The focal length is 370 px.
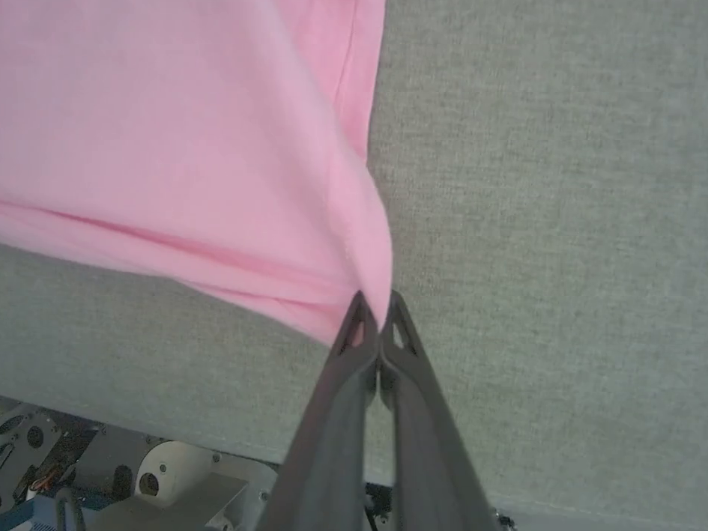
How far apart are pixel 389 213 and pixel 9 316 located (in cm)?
18.3

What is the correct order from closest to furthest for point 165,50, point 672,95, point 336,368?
point 336,368 < point 672,95 < point 165,50

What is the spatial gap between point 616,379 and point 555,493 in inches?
1.77

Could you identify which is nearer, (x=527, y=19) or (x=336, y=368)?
(x=336, y=368)

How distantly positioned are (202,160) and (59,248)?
75 millimetres

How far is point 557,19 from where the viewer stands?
123 millimetres

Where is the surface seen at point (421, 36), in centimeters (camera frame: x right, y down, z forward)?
(2.4, -8.2, 13.1)

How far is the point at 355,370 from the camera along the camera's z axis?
7.8 centimetres

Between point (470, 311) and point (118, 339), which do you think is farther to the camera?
point (118, 339)

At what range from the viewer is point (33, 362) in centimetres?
17.1

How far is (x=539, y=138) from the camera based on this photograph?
12.4 cm

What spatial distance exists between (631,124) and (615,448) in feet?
0.358

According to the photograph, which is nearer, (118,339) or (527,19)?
(527,19)

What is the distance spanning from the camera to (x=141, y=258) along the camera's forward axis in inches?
5.86

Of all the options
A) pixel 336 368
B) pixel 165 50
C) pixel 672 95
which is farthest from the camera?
pixel 165 50

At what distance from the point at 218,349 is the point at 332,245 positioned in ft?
0.219

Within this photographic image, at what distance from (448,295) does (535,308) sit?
1.16 inches

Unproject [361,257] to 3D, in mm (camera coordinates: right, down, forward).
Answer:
(3, -2, 109)

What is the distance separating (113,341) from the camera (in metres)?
0.162

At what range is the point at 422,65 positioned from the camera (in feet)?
0.431

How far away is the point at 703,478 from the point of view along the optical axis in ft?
0.377

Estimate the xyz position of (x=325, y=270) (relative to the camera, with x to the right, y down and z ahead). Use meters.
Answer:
(-0.010, 0.002, 0.132)

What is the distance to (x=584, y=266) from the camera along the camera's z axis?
4.81 inches
